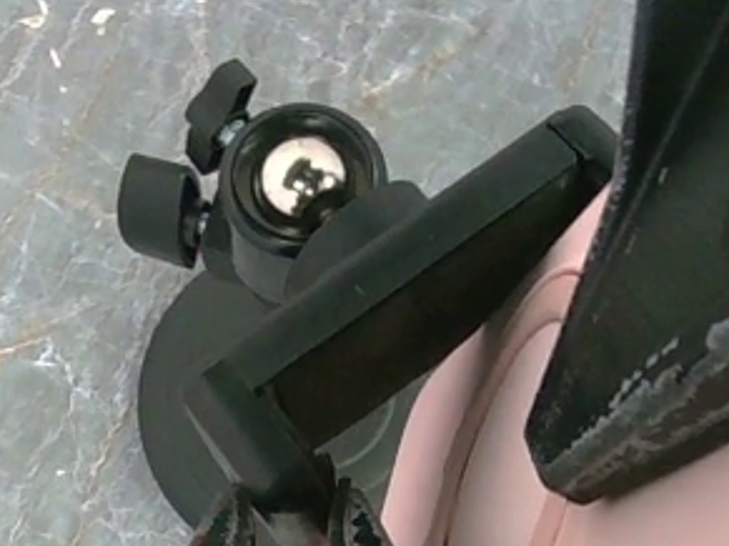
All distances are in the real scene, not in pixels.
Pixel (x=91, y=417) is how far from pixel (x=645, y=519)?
261 millimetres
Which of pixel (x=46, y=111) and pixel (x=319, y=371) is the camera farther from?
pixel (x=46, y=111)
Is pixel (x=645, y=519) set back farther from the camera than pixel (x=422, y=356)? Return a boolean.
false
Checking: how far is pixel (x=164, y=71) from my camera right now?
361 millimetres
